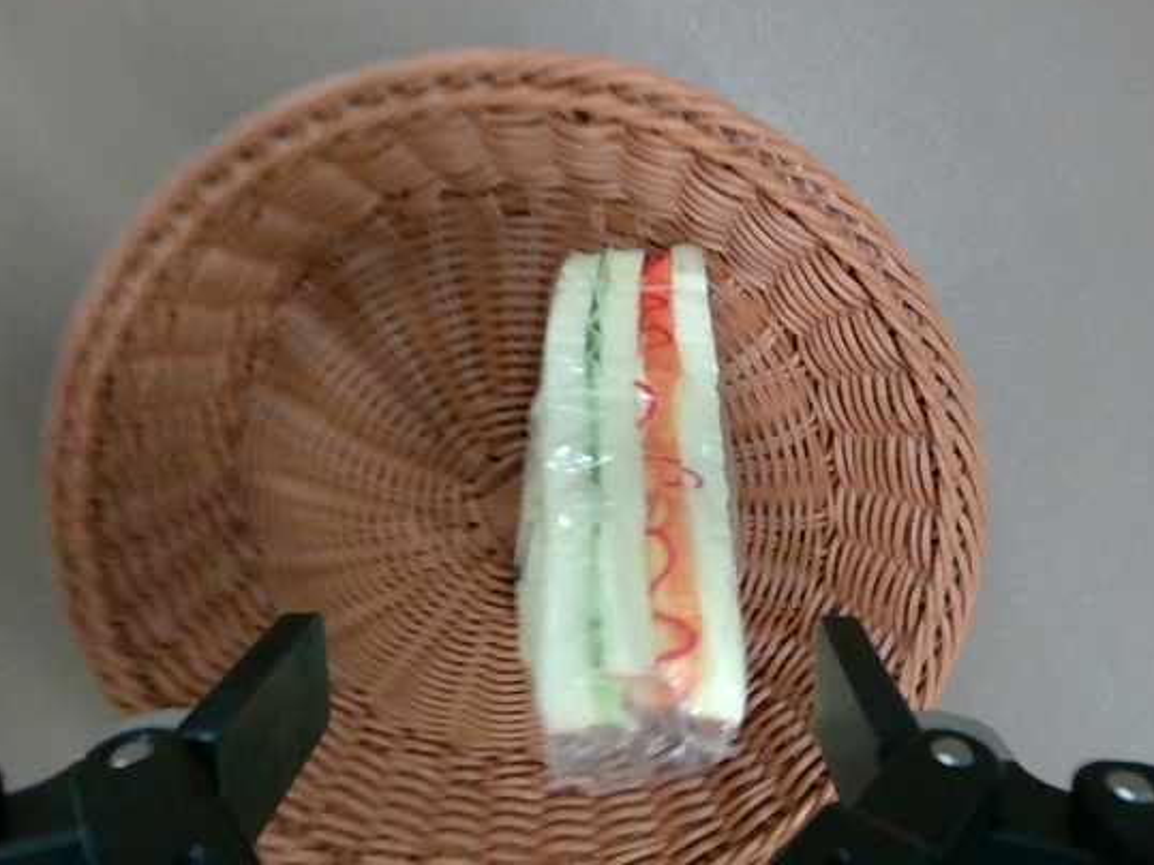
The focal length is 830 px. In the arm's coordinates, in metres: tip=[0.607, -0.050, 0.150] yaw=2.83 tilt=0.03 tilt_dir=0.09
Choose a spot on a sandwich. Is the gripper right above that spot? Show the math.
Sandwich: pixel (634, 512)
Where the gripper would land: (593, 545)
Offset right in the picture ≈ 0.010 m
Offset up in the picture ≈ 0.005 m
Picture right, in the arm's axes = (cos(yaw), sin(yaw)) = (cos(2.83), sin(2.83)) = (-0.952, 0.307)
Picture up, in the arm's axes = (-sin(yaw), cos(yaw)) = (-0.307, -0.952)
Move = offset right · picture right + offset up · picture up = 0.010 · (-0.952, 0.307) + 0.005 · (-0.307, -0.952) = (-0.011, -0.002) m
New position = tip + move = (0.607, -0.050) + (-0.011, -0.002) = (0.596, -0.052) m
Distance to move = √((-0.011)² + (-0.002)²) = 0.011 m
Lined up (within 0.02 m)? 0.011 < 0.02, so yes
